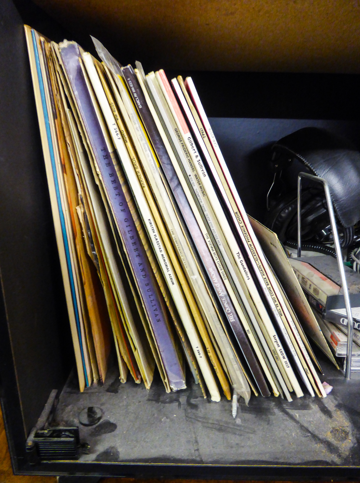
### Give the true size of the record sleeve spine at x=151, y=230 along its longest axis. In mm, please. No need to be exact. Format: JSON
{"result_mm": 310}

### What depth does the camera see the record sleeve spine at x=151, y=230 at? In mm, please. No need to be exact. Format: JSON
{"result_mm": 282}

